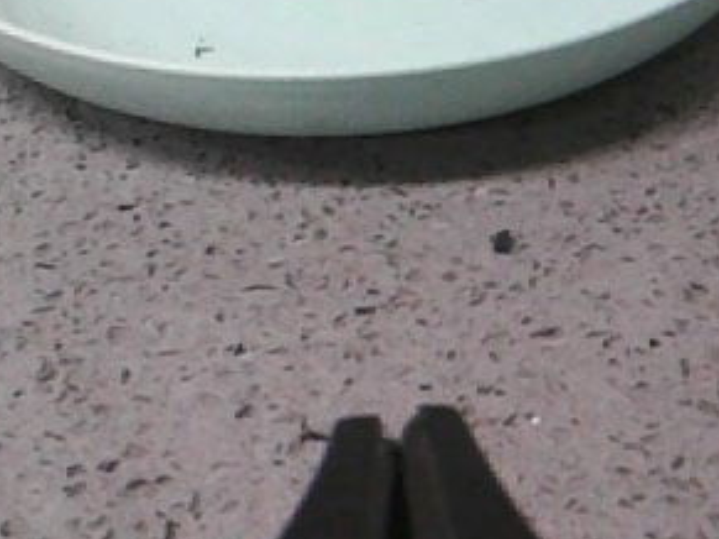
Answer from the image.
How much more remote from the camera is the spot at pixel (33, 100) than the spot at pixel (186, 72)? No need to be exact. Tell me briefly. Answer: 2 in more distance.
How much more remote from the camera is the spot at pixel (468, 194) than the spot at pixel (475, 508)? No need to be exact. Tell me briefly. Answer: 5 in more distance.
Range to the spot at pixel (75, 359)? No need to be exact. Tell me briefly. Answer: It's about 7 in away.
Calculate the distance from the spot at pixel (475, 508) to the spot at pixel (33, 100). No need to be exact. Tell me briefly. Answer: That's roughly 7 in.
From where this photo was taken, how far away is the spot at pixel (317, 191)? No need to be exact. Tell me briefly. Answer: Estimated at 8 in.
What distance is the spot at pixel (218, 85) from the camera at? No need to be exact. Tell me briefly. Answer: It's roughly 8 in from the lens.
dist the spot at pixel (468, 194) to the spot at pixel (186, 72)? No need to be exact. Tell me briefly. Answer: Approximately 2 in.
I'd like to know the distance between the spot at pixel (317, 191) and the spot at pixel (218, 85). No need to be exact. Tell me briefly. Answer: Around 1 in.
